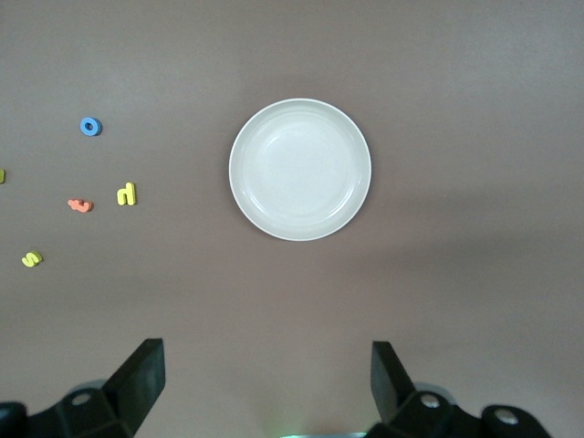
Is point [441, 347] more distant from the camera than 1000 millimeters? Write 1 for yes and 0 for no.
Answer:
0
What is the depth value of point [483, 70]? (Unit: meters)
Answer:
0.479
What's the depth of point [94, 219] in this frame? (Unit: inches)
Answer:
21.2
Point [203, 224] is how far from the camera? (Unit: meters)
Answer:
0.538
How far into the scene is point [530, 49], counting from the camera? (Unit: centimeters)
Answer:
47.2
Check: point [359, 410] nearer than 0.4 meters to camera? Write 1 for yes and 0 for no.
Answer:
0
